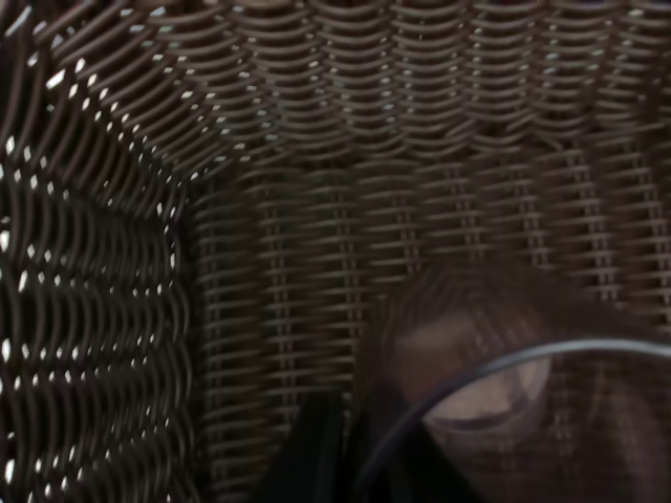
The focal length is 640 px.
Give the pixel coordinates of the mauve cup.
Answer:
(472,371)

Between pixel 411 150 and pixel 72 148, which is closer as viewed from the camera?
pixel 72 148

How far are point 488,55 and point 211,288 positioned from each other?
129 millimetres

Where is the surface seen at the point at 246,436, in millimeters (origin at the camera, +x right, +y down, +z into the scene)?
(-31, 67, 230)

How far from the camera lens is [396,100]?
0.768 ft

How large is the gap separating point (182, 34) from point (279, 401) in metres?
0.129

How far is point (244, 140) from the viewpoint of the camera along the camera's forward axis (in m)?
0.241

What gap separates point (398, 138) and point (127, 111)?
9.8 centimetres

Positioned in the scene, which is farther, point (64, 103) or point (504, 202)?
point (504, 202)

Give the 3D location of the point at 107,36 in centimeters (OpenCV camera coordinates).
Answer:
(-6.6, -6.2, 18.7)

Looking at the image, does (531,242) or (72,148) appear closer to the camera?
(72,148)

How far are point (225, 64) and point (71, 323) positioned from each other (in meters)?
0.096

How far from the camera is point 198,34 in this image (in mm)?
198

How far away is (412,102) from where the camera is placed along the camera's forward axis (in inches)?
9.25

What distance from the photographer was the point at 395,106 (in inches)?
9.29

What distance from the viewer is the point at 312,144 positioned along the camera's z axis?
0.244m

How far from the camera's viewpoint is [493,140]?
24.1 centimetres

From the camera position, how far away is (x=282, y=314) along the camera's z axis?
9.29 inches
